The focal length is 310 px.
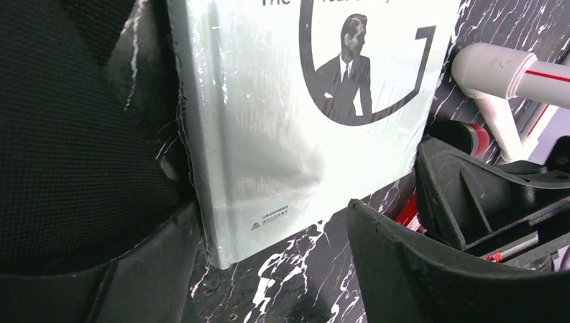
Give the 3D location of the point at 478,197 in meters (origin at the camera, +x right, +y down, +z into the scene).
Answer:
(0.136, 0.025, 0.219)

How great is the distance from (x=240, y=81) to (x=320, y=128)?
0.052 meters

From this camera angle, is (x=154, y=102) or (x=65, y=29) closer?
(x=65, y=29)

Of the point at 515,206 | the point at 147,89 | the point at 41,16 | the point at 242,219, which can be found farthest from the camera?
the point at 515,206

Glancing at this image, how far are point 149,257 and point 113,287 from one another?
2.0 centimetres

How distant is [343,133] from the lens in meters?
0.162

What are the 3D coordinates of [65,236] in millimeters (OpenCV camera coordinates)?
(-69, 23, 94)

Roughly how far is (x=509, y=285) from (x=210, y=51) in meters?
0.093

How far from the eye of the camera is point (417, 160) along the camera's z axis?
221 mm

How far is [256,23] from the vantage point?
10.3 cm

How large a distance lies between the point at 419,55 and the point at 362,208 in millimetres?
102

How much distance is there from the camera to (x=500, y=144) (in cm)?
41.8

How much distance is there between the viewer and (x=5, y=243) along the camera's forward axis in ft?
0.268

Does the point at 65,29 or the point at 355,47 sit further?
the point at 355,47

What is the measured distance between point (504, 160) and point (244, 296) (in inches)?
19.11

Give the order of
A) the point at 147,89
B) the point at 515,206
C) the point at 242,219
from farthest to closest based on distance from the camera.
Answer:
the point at 515,206 > the point at 242,219 > the point at 147,89

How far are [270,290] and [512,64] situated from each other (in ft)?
0.780

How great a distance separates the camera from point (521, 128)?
513 mm

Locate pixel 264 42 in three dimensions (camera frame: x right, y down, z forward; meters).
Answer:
(-0.007, -0.041, 0.108)

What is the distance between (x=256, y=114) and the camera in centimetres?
11.9

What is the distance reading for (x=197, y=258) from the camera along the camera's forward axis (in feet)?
0.551

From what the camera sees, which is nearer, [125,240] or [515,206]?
[125,240]

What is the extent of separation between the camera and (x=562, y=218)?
0.221 meters
